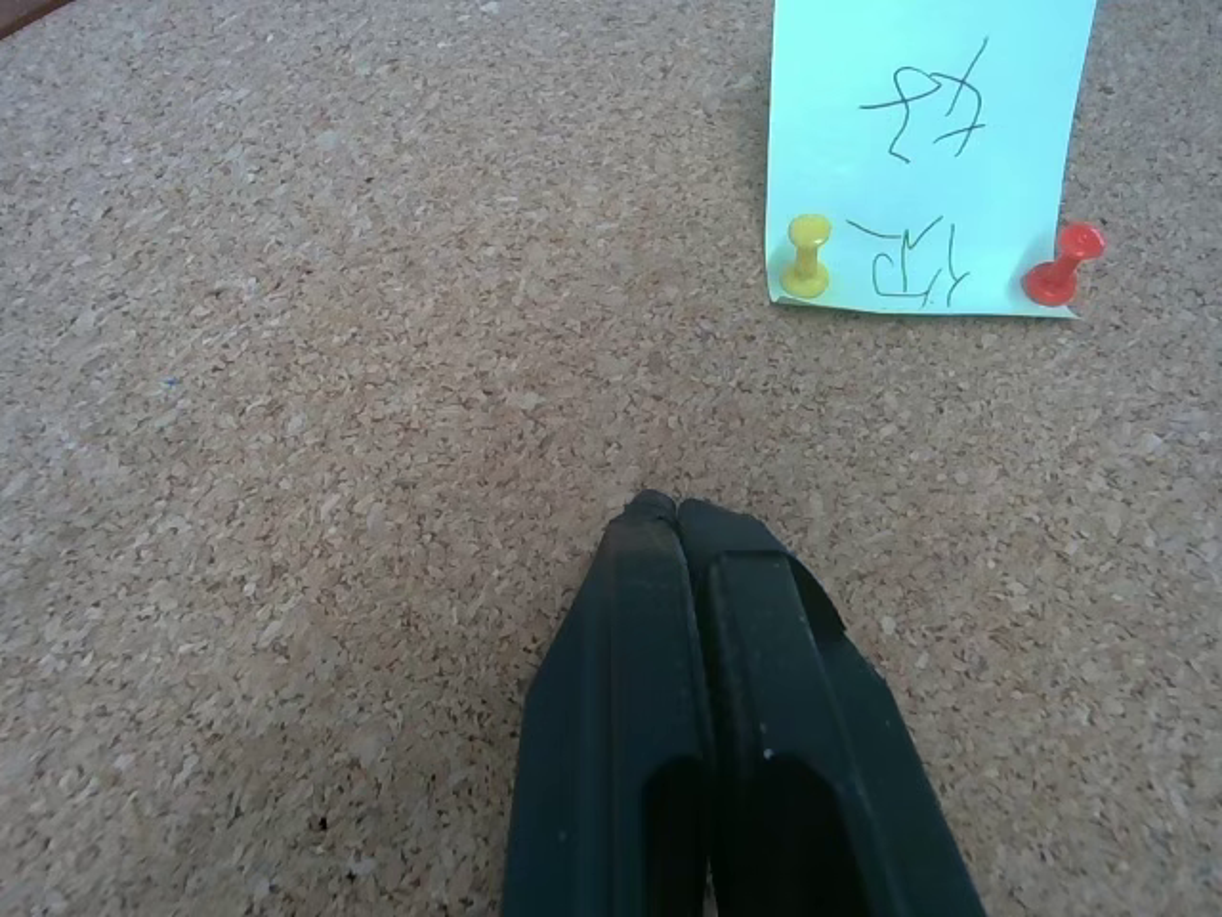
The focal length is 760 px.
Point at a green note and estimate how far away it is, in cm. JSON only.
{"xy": [923, 113], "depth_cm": 13.3}
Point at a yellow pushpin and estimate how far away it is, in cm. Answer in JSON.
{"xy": [804, 277], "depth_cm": 12.5}
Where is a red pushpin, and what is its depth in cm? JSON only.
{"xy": [1051, 281], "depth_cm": 12.5}
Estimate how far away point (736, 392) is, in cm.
11.8
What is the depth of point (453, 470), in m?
0.110
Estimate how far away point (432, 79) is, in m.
0.155
